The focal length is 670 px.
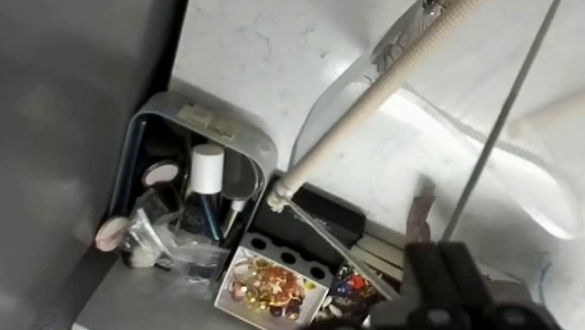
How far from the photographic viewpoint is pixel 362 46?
62.0 cm

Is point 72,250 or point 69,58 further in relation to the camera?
point 72,250

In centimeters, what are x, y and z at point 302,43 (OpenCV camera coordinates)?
(1.0, -11.2, 63.4)

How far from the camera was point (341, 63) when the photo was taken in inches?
24.97

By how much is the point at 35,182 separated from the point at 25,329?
21.4cm

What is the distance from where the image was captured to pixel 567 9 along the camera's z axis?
0.554 metres

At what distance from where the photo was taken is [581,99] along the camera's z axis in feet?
1.932

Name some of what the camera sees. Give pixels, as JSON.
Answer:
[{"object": "thin off-white cord", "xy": [525, 64]}]

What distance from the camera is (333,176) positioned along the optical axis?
0.704m

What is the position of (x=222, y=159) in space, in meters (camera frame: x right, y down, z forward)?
(-0.069, -0.005, 0.670)

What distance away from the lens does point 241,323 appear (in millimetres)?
773

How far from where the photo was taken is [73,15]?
1.491 ft

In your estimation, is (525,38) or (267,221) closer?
(525,38)

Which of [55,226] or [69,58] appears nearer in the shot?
[69,58]

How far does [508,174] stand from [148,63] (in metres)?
0.367

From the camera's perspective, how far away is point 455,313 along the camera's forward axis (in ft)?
0.420

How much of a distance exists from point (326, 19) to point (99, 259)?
0.390 metres

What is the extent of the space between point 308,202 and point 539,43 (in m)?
0.274
